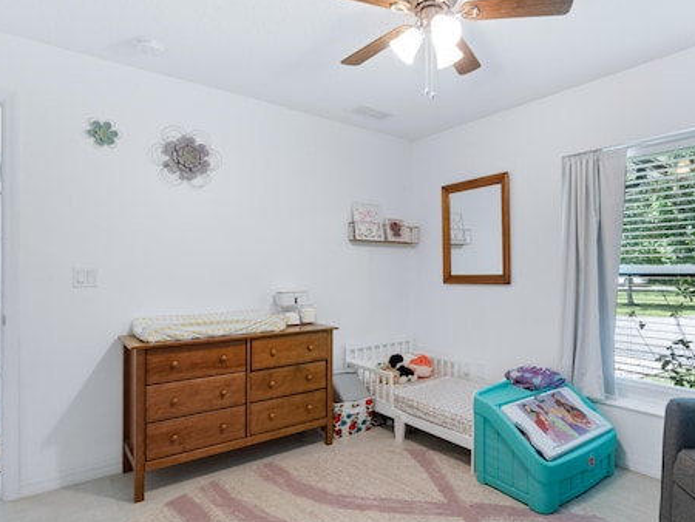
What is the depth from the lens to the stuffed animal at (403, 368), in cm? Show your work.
Opposite edges: (390, 355), (410, 380)
Physical span parallel to the image plane ≈ 25.0 cm
Span in the image = sqrt((410 - 390)^2 + (380 - 355)^2) = 32 px
Focal length ≈ 460 px
Distance = focal length * physical span / span in the image = 460 * 25.0 / 32 = 359.4 cm
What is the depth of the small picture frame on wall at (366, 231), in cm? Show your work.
Opposite edges: (352, 231), (385, 231)
Physical span parallel to the image plane ≈ 27.1 cm
Span in the image = 385 - 352 = 33 px
Distance = focal length * physical span / span in the image = 460 * 27.1 / 33 = 377.8 cm
